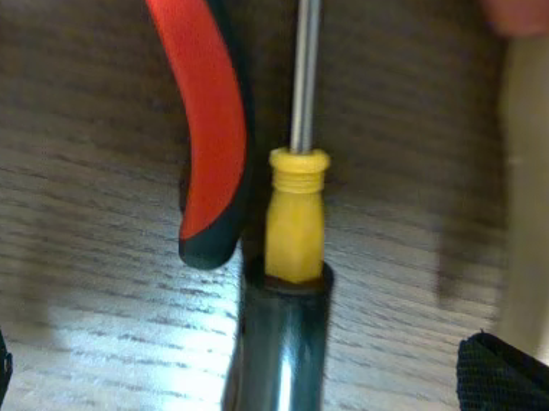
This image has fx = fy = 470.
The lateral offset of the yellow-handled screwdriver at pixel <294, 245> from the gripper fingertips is 12 mm to the right.
